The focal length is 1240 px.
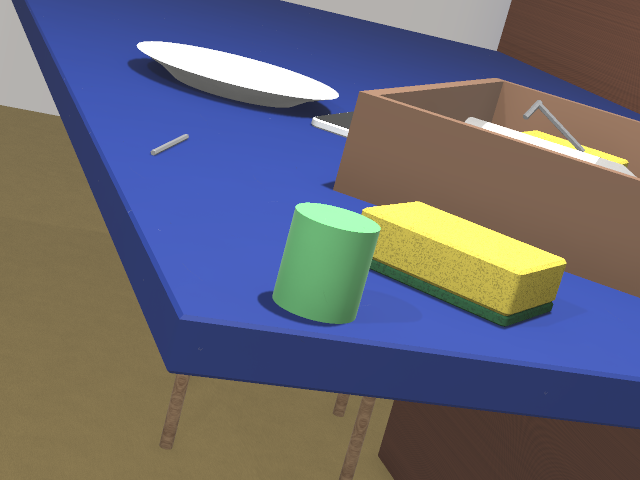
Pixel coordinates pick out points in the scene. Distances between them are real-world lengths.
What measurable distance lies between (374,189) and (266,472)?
69.38 inches

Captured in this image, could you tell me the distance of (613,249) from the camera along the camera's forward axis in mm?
836

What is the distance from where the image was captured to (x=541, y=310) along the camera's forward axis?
2.384ft

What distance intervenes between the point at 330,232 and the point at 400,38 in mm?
1694

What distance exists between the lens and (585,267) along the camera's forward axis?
84.5cm

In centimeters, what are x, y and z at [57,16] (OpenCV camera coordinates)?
(-29.6, -25.2, 140.1)

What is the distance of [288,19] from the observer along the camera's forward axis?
6.747 feet

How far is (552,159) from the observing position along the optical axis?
84.3 centimetres

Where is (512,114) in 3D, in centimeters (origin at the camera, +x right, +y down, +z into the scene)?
(18.9, -12.3, 122.3)

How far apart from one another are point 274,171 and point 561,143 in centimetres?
34.7

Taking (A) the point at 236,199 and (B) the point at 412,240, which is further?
(A) the point at 236,199

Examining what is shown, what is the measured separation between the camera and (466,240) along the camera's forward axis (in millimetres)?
716

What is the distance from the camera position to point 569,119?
47.34 inches

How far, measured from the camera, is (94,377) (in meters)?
2.809

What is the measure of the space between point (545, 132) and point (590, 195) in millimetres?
386

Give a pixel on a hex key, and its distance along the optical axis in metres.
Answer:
(556, 123), 1.112 metres

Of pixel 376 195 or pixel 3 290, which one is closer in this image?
pixel 376 195

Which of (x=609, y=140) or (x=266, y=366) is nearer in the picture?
(x=266, y=366)
